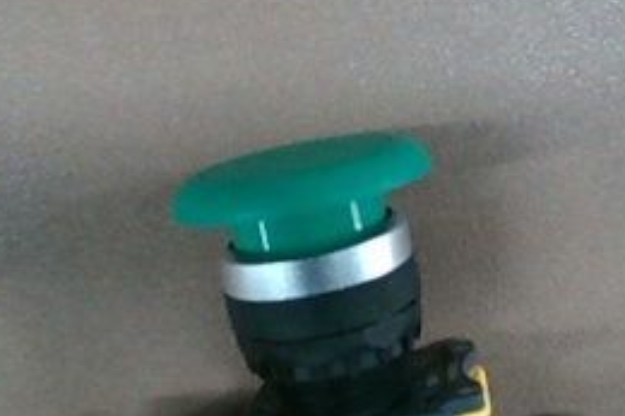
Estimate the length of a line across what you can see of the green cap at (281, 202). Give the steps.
Physical span: about 3.4 cm
Opposite edges: (177, 220), (411, 181)
Span in the image = sqrt((411 - 177)^2 + (220 - 181)^2) = 237 px
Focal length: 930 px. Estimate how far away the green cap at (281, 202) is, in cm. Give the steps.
Depth = focal length * physical span / span in the image = 930 * 3.4 / 237 = 13.3 cm
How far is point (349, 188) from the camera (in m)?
0.130
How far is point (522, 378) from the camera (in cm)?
15.9
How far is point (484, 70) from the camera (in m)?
0.157
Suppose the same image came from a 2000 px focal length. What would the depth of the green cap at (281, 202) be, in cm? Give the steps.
Depth = focal length * physical span / span in the image = 2000 * 3.4 / 237 = 28.7 cm
